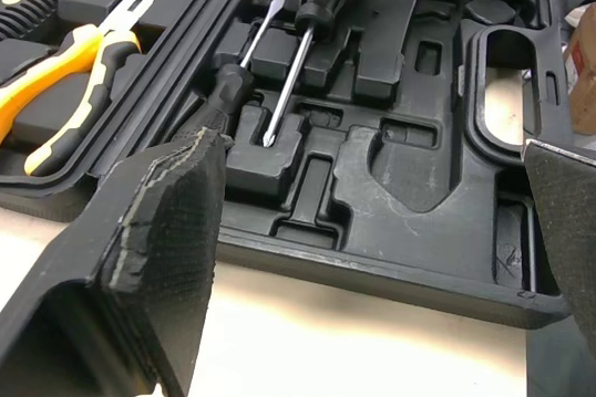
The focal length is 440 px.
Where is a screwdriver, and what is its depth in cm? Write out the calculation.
Position in the image: (218, 111)
Opposite edges: (223, 65), (252, 86)
Span in the image = sqrt((252 - 223)^2 + (86 - 65)^2) = 36 px
Physical span: about 1.7 cm
Distance from the camera = focal length * physical span / span in the image = 440 * 1.7 / 36 = 20.8 cm
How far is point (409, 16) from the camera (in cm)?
25.5
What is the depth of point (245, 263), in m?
0.178
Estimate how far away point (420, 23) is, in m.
0.270
